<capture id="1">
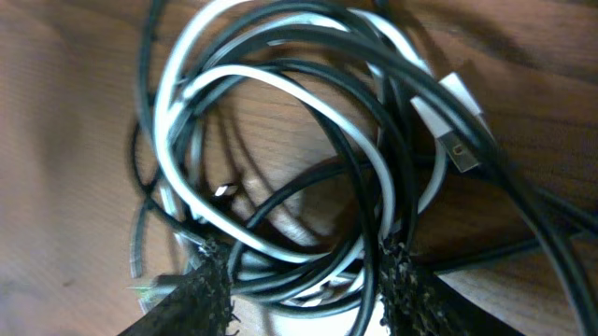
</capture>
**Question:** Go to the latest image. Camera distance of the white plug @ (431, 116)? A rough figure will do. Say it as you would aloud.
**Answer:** Three inches

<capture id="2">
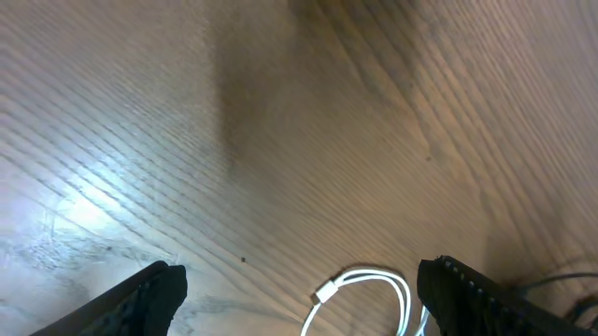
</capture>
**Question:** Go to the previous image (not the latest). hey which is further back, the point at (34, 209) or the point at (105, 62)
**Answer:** The point at (34, 209)

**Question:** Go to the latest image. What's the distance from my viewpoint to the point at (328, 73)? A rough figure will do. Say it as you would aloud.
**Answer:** Nine inches

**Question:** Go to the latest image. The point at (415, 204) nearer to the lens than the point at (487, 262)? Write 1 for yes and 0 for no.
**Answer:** 1

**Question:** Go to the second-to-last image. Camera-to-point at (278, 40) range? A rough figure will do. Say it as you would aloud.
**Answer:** Four inches

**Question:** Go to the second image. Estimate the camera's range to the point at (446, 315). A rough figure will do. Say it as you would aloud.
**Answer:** Three inches

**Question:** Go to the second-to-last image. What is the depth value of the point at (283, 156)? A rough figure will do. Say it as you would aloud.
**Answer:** Five inches

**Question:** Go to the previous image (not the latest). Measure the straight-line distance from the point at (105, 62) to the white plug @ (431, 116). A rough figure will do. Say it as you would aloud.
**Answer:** Seven inches

